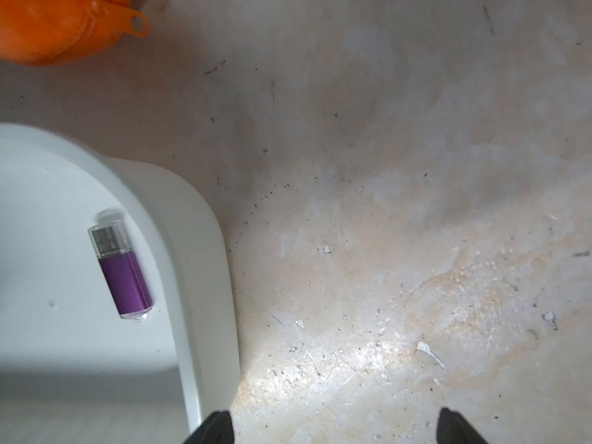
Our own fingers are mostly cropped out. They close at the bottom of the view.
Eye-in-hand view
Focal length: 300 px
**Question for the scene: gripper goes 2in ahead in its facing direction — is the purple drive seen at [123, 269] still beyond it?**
Yes.

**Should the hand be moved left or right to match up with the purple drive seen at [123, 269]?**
In this image, the purple drive seen at [123, 269] sits on the gripper's left.

